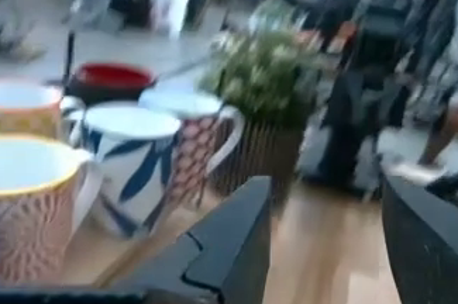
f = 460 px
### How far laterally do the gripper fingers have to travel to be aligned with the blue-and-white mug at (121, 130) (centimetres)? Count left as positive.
+15.3

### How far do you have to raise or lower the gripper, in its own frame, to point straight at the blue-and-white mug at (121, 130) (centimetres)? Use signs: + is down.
+8.3

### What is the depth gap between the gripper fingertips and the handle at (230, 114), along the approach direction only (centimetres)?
39.0

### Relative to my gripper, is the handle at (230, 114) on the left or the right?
left

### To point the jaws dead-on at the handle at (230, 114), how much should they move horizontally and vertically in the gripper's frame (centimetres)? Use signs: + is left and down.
[+8.2, +11.7]

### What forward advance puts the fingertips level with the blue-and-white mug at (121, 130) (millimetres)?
256

